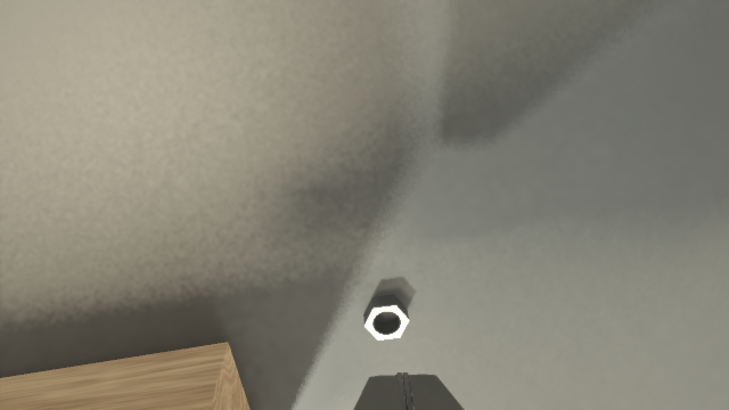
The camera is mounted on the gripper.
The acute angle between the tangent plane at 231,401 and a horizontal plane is 90°.
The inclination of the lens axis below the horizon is 66°.
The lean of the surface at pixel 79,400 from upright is 0°.
